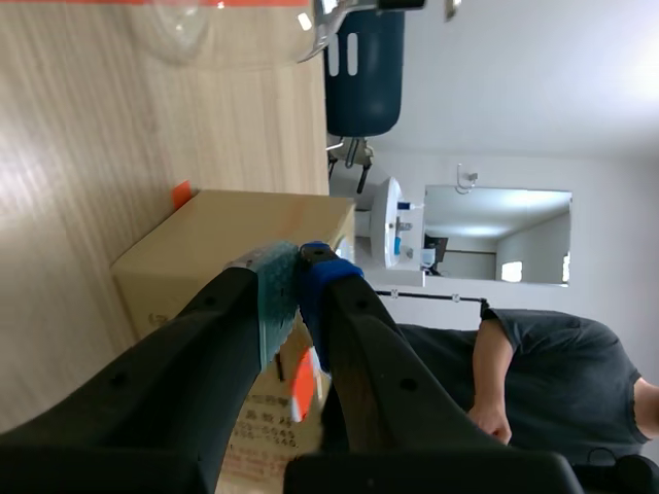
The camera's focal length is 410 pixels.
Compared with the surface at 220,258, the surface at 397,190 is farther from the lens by 243 cm.
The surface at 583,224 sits 262 cm from the camera.
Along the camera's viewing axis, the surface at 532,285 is 268 cm out.
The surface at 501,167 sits 274 cm from the camera.
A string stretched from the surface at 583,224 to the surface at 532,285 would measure 51 cm.
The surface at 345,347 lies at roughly 8 cm from the camera.
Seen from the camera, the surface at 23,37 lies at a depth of 15 cm.
